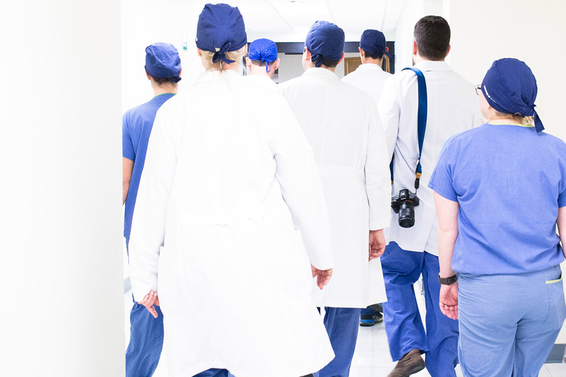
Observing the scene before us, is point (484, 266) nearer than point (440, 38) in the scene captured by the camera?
Yes

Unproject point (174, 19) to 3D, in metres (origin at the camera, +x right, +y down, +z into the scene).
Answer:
(-1.06, -1.68, 8.31)

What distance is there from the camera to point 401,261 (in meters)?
3.71

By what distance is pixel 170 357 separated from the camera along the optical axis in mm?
2407

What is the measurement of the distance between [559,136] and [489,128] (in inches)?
71.8

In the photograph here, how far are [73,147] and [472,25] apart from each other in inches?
86.0

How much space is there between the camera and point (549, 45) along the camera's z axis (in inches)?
154

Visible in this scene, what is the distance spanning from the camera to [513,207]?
231 centimetres

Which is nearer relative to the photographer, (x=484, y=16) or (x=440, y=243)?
(x=440, y=243)

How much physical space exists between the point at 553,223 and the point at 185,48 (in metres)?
6.79

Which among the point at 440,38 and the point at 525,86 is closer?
the point at 525,86

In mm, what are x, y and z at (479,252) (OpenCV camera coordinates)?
(574, 186, 2355)

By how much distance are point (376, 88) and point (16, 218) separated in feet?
7.19

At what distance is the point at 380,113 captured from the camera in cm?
364

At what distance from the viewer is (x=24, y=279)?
2279mm

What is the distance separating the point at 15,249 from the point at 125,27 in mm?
4597

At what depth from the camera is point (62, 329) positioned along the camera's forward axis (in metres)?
2.52

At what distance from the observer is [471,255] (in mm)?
2370

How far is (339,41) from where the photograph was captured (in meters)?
3.21

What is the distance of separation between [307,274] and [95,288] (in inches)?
32.0

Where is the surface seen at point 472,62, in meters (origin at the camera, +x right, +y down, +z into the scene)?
(0.93, -0.62, 4.00)
